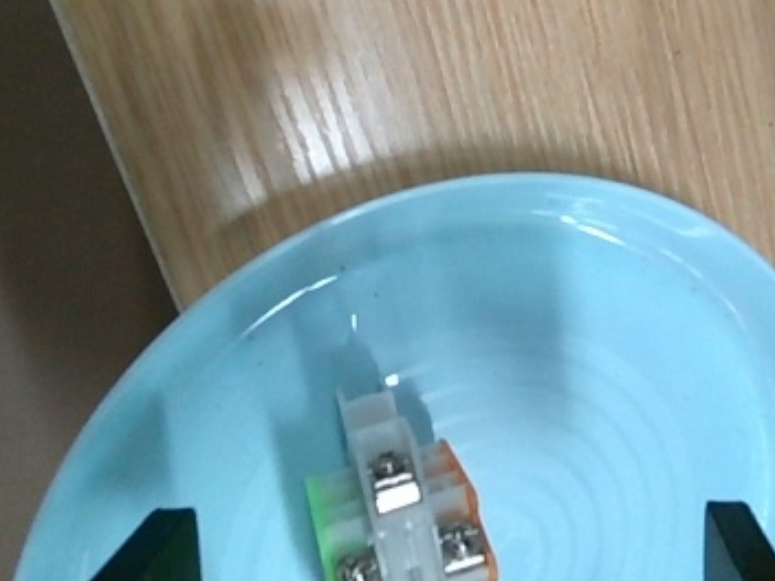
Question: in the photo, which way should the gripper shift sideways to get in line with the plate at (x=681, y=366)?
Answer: right

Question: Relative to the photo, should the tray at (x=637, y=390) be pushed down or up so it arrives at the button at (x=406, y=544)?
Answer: down

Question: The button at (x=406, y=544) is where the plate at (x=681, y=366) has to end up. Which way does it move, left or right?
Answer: left

